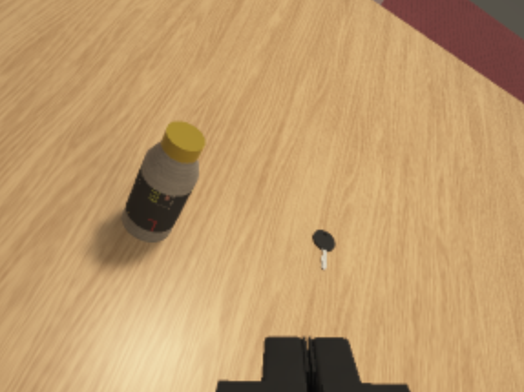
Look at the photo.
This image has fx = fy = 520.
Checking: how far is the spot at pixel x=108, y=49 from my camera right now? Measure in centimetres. 59.7 centimetres
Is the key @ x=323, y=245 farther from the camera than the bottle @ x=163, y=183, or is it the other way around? The key
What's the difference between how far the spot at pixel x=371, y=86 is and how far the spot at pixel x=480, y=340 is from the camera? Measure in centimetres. 27.1 centimetres
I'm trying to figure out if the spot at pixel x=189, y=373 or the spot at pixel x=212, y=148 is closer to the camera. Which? The spot at pixel x=189, y=373
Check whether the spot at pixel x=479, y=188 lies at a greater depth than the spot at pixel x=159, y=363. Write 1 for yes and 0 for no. 1
